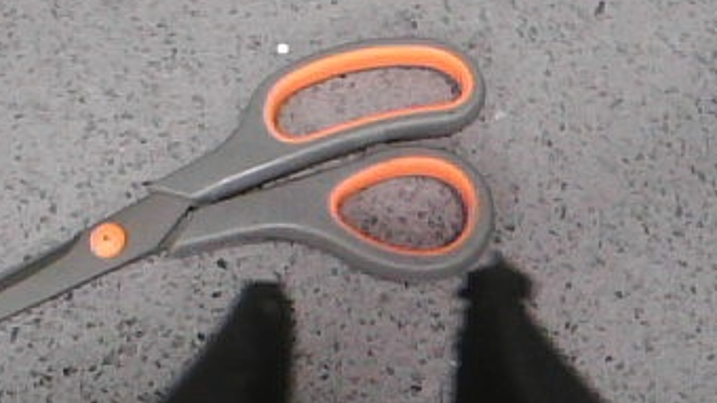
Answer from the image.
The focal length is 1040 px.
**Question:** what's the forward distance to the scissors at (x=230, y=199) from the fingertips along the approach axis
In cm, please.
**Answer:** 17.7 cm

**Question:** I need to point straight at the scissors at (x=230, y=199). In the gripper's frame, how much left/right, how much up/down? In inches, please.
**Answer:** Left: 1.6 in; down: 2.9 in

